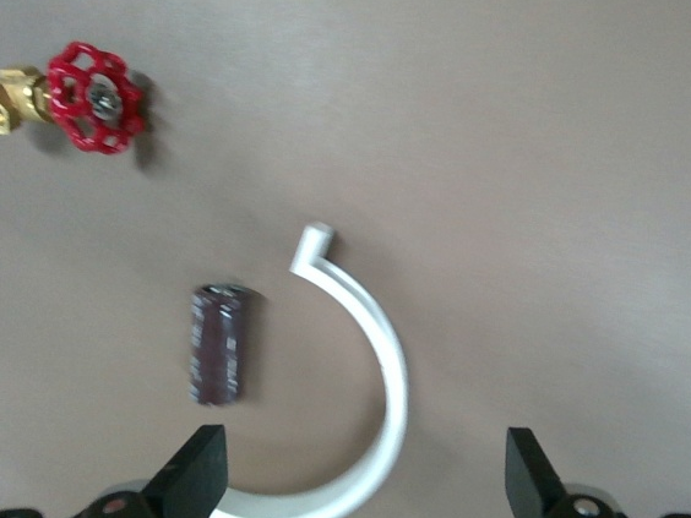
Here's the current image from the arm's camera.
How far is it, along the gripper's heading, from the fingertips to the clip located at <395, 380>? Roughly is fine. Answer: Approx. 8 centimeters.
